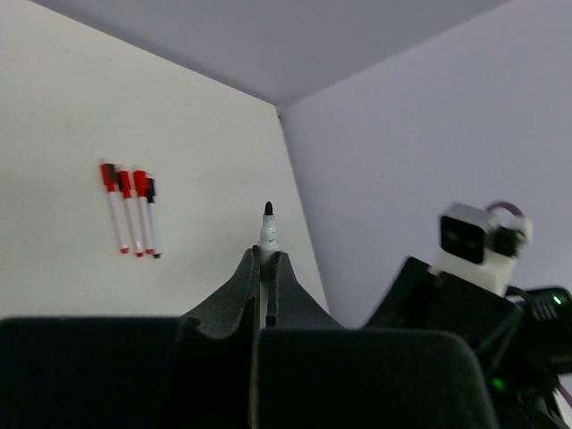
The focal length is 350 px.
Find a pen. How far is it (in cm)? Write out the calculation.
Position in the image: (108, 169)
Edge pixels: (106, 162), (125, 253)
Apparent span = √((125 - 106)² + (253 - 162)²) = 93 px
Physical span ≈ 11.0 cm
Depth = focal length × physical span / apparent span = 350 × 11.0 / 93 = 41.4 cm
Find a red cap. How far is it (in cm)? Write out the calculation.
Position in the image: (139, 176)
Edge pixels: (138, 169), (143, 196)
Apparent span = √((143 - 138)² + (196 - 169)²) = 27 px
Physical span ≈ 3.4 cm
Depth = focal length × physical span / apparent span = 350 × 3.4 / 27 = 44.1 cm
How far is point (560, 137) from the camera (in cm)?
64.7
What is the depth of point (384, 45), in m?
0.722
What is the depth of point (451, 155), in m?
0.736
